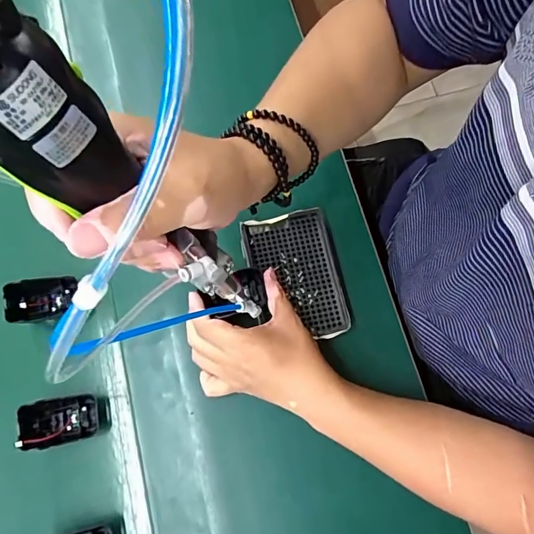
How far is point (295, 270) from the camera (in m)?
0.447
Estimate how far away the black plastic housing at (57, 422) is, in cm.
41.3
